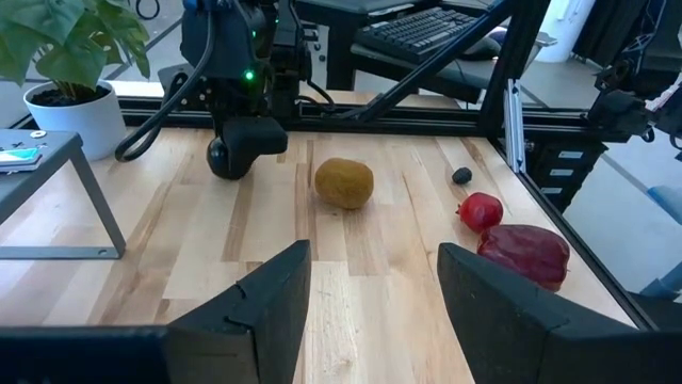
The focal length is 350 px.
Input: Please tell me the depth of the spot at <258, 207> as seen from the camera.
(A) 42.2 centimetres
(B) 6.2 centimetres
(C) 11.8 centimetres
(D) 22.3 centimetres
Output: (A) 42.2 centimetres
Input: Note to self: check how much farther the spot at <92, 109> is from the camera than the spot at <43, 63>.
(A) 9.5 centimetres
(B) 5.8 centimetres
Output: (A) 9.5 centimetres
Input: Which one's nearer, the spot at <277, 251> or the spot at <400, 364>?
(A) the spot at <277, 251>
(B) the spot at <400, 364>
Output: (B) the spot at <400, 364>
